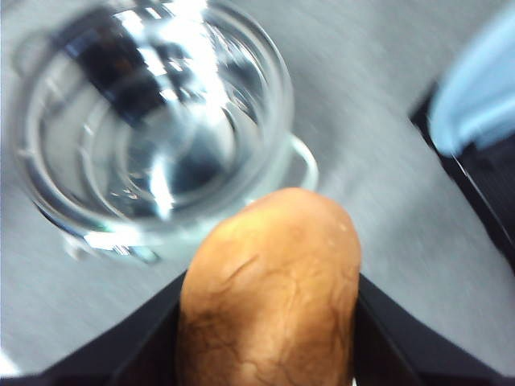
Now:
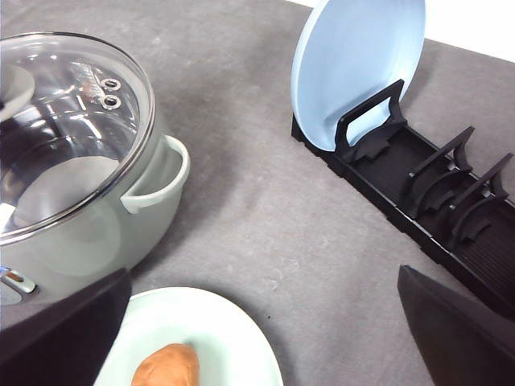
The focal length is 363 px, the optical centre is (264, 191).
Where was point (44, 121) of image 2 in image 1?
[163, 69]
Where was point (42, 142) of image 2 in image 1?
[157, 87]
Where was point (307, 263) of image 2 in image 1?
[393, 268]
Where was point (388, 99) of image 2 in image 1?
out of view
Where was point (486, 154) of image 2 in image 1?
out of view
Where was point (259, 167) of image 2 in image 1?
[365, 151]
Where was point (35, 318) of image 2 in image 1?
on the gripper
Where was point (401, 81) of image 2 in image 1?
out of view
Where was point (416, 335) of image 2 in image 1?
on the gripper
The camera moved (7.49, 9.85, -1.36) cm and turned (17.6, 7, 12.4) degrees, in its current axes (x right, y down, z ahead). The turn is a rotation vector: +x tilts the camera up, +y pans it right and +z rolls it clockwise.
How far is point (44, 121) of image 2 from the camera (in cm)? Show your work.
Match in image 1: (163, 69)
Lens distortion: small
Corrected for the turn = (163, 69) rotated by (-17.6, -7, -12.4) degrees = (107, 210)
Disparity in y = 210 - 121 = 89 px
Pixels from centre = 210 - 191 = 19 px
Depth = (focal length * move down - pixels from centre * move ahead) / disparity = (363 * 9.85 - 19 * (-1.36)) / 89 = (3575.55 - (-25.84)) / 89 = 3601.39 / 89 = 40.5 cm
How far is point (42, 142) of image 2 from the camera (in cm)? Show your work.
Match in image 1: (157, 87)
Lens distortion: small
Corrected for the turn = (157, 87) rotated by (-17.6, -7, -12.4) degrees = (102, 229)
Disparity in y = 229 - 142 = 87 px
Pixels from centre = 229 - 191 = 38 px
Depth = (focal length * move down - pixels from centre * move ahead) / disparity = (363 * 9.85 - 38 * (-1.36)) / 87 = (3575.55 - (-51.68)) / 87 = 3627.23 / 87 = 41.7 cm
